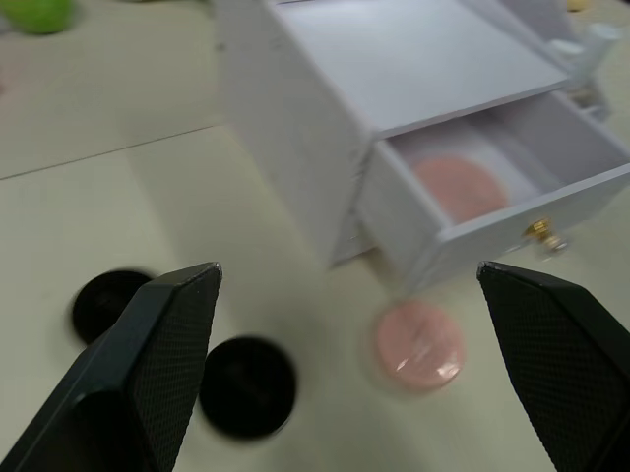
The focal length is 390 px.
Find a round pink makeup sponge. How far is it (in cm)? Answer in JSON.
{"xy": [420, 351], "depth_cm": 23.5}
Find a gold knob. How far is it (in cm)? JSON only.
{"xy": [538, 231], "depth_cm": 19.1}
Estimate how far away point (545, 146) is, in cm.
23.9
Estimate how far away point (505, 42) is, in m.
0.24
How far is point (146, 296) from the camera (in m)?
0.07
